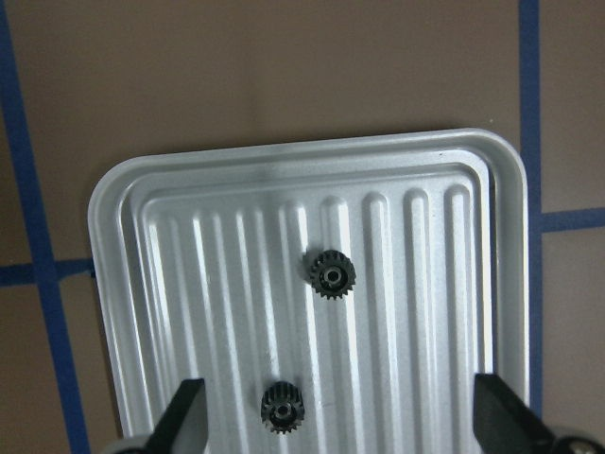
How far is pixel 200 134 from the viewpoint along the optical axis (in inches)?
7.89

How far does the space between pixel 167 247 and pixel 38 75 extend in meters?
0.094

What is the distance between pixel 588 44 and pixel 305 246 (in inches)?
6.42

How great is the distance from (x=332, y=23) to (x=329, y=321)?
13.9cm

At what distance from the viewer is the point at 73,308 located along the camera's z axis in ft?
0.687

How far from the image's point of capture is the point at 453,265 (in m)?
0.216

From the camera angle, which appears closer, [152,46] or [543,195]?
[152,46]

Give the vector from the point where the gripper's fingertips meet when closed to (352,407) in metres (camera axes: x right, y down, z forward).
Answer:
(0.013, 0.034, 0.064)

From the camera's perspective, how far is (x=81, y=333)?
0.694 feet

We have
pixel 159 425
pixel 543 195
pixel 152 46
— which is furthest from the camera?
pixel 543 195

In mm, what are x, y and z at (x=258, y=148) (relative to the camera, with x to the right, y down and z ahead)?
(-20, -35, 196)

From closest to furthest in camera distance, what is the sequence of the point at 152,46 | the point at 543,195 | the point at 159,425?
the point at 159,425, the point at 152,46, the point at 543,195

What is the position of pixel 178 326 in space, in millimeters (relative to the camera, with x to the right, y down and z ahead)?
(-61, 48, 212)

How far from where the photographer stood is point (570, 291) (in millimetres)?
224

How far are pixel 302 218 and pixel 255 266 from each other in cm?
3.2

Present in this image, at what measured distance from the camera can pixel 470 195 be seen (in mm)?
211

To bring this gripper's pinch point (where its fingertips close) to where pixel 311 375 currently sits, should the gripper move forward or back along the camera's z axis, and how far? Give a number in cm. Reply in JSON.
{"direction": "forward", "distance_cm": 6.0}

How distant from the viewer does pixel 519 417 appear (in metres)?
0.116

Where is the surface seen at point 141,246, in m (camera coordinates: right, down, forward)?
(-0.076, 0.009, 0.204)

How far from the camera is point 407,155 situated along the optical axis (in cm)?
20.5

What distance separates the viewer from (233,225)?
206 mm

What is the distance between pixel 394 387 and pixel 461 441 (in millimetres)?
49

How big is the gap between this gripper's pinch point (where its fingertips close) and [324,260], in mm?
59

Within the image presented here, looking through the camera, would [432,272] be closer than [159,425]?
No

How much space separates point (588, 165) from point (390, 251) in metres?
0.106

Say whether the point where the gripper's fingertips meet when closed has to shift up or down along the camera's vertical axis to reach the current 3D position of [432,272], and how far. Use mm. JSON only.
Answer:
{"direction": "up", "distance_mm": 35}
